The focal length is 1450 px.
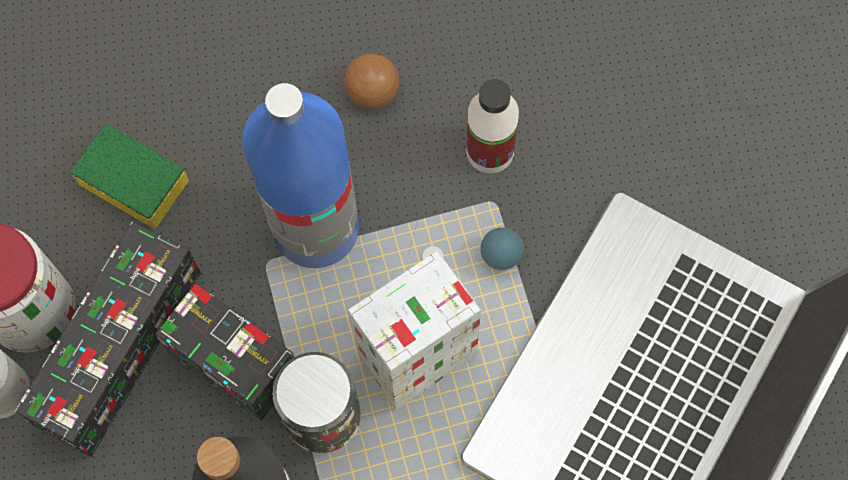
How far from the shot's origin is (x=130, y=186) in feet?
4.758

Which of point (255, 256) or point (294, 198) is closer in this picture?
point (294, 198)

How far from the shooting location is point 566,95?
1.515 metres

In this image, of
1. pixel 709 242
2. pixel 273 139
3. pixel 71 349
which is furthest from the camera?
pixel 709 242

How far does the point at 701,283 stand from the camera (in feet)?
4.699

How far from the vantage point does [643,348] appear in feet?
4.629

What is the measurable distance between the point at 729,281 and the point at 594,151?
0.634ft

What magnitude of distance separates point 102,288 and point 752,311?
63.0cm

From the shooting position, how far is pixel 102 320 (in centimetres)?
136.4

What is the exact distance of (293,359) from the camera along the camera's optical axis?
1314mm

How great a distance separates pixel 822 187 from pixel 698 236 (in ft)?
0.474

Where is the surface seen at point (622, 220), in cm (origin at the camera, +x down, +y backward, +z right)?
(-2.0, -145.5, 19.9)

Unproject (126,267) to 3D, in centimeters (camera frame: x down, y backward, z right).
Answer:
(2.6, -138.0, -28.3)

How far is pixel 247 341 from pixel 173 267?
0.340ft

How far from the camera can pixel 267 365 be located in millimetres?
1347

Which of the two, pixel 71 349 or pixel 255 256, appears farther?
pixel 255 256

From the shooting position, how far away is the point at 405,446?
139.6 cm
